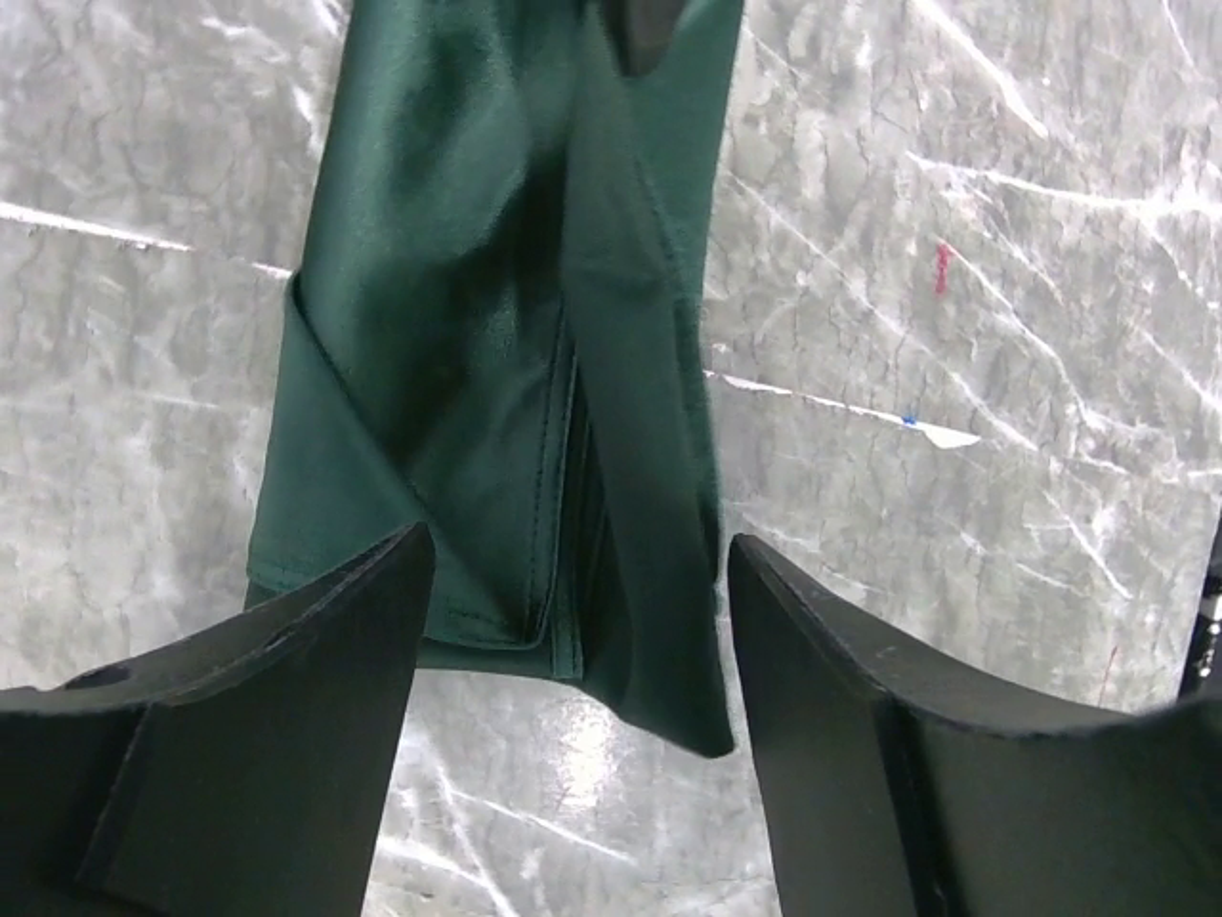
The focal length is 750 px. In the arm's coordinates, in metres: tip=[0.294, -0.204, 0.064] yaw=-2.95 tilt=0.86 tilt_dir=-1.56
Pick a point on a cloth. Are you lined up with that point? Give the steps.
Cloth: at (489, 383)
Spot straight below the gripper: (550, 525)
Offset right in the image ≈ -0.016 m
Offset up in the image ≈ 0.036 m
Image right, in the arm's axes = (cos(yaw), sin(yaw)) = (cos(-2.95), sin(-2.95)) = (-0.982, -0.190)
Image up, in the arm's axes = (-sin(yaw), cos(yaw)) = (0.190, -0.982)
Move = offset right × image right + offset up × image up = -0.016 × (-0.982, -0.190) + 0.036 × (0.190, -0.982) = (0.023, -0.032) m
Target = tip + move = (0.294, -0.204) + (0.023, -0.032) = (0.317, -0.236) m
Length of the move = √(0.023² + (-0.032)²) = 0.039 m
Lined up (within 0.02 m)? 0.039 ≥ 0.02, so no
